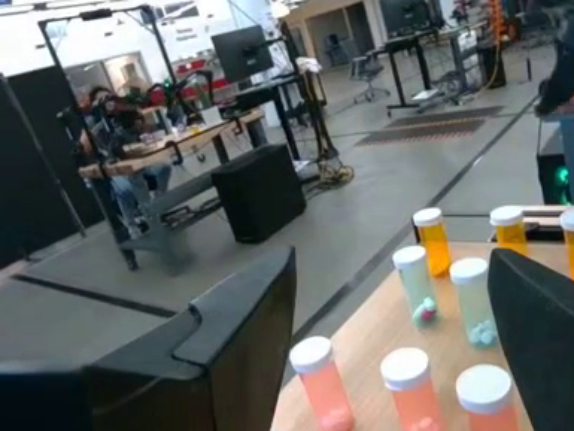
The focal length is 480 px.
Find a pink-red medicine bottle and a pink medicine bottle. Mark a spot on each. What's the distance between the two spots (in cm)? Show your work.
Pink-red medicine bottle: at (485, 384), depth ≈ 23.5 cm
Pink medicine bottle: at (406, 367), depth ≈ 25.5 cm
Difference across the image ≈ 3.7 cm
Depth difference = 25.5 - 23.5 = 2.0 cm
Distance = sqrt(difference across the image^2 + depth difference^2) = sqrt(3.7^2 + 2.0^2) = 4.2 cm
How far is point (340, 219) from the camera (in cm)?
349.7
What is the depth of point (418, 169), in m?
4.051
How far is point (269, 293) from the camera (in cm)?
8.1
